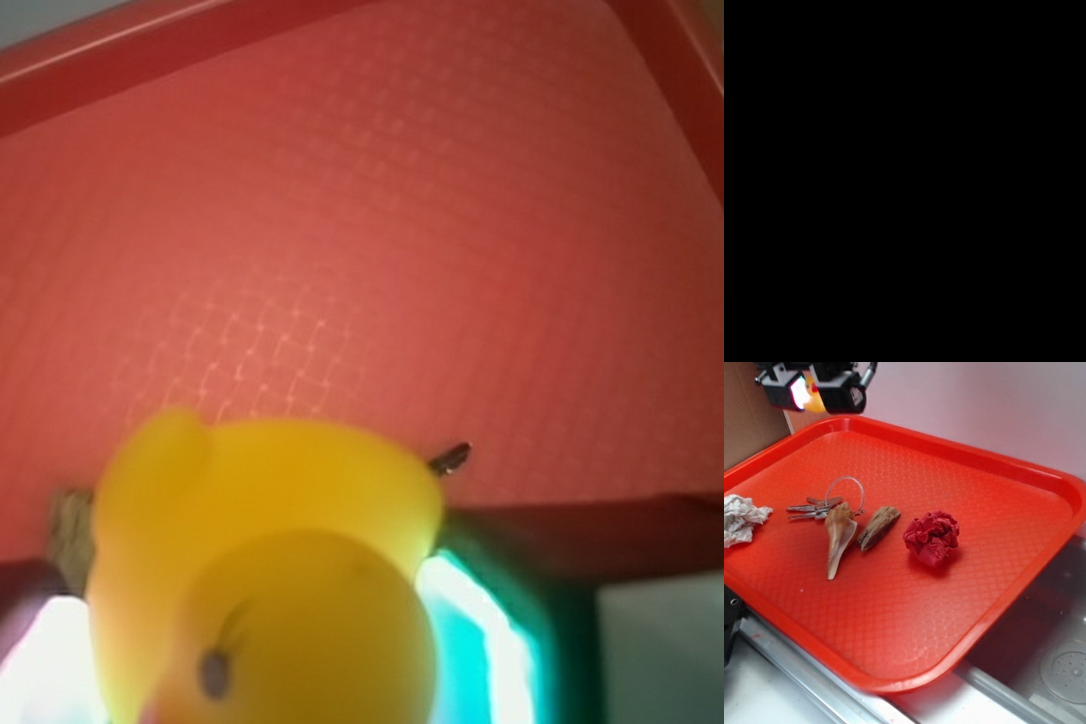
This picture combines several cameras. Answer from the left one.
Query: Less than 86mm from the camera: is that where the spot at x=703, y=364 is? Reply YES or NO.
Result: NO.
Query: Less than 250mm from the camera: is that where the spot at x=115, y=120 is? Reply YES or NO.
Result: YES.
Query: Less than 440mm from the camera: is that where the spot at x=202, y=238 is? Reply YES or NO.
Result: YES.
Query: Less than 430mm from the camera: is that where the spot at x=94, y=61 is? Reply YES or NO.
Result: YES.
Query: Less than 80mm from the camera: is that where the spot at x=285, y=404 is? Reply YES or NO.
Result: NO.
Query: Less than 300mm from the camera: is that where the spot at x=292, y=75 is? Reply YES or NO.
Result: YES.
